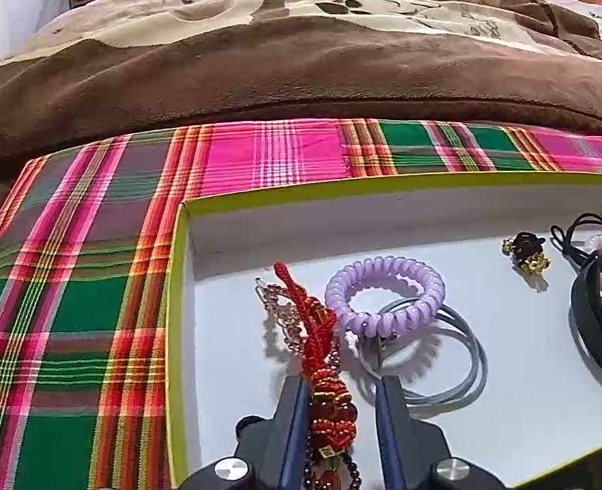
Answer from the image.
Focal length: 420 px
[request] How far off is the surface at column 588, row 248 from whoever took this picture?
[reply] The surface at column 588, row 248 sits about 0.205 m away.
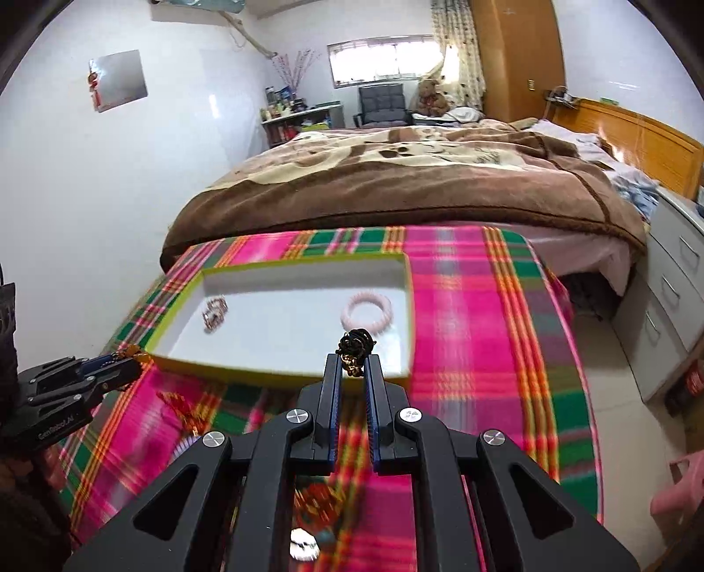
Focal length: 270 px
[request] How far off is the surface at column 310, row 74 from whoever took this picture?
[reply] The surface at column 310, row 74 sits about 2.140 m away.
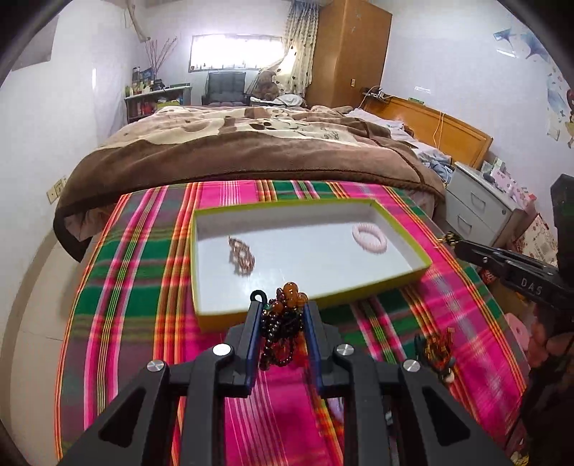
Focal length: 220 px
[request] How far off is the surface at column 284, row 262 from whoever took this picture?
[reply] The surface at column 284, row 262 sits about 0.253 m away.
